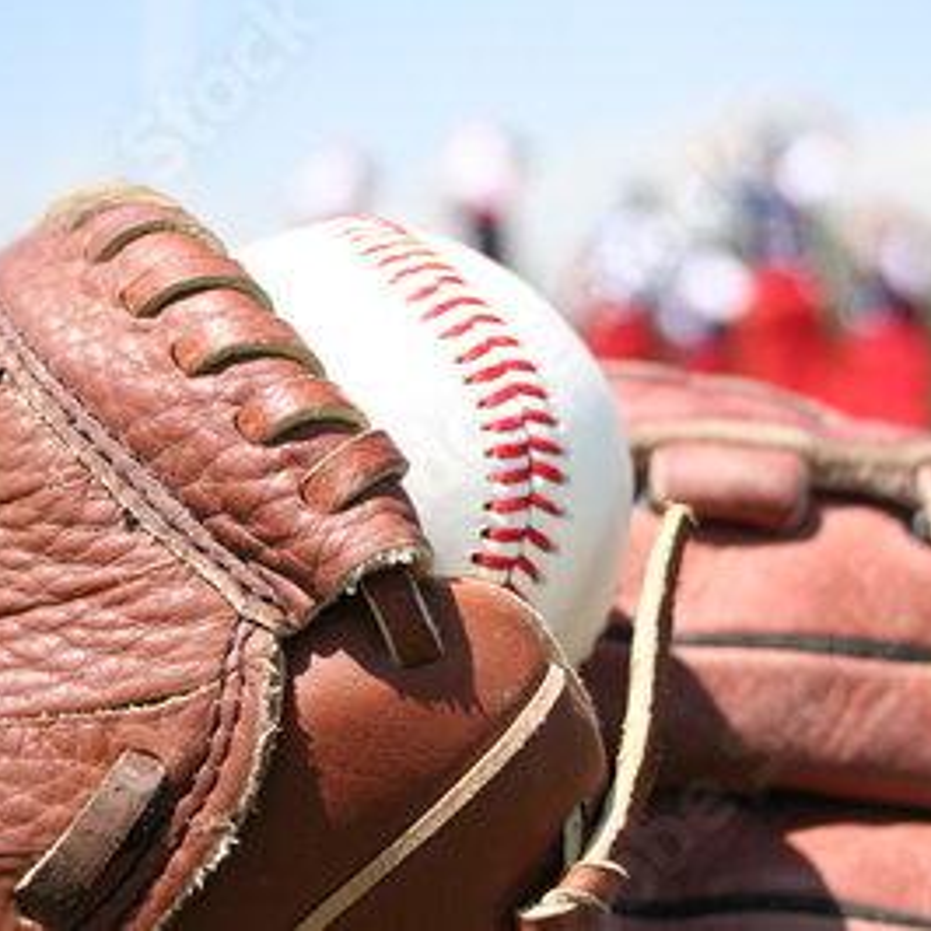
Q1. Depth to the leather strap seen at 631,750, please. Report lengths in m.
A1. I'd estimate 0.40 m.

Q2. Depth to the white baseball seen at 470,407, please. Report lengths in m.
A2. I'd estimate 0.41 m.

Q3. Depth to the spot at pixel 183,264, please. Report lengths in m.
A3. I'd estimate 0.39 m.

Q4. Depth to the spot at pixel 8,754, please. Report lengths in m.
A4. I'd estimate 0.36 m.

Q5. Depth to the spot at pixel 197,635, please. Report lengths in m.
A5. I'd estimate 0.37 m.

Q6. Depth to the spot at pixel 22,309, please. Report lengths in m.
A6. I'd estimate 0.40 m.

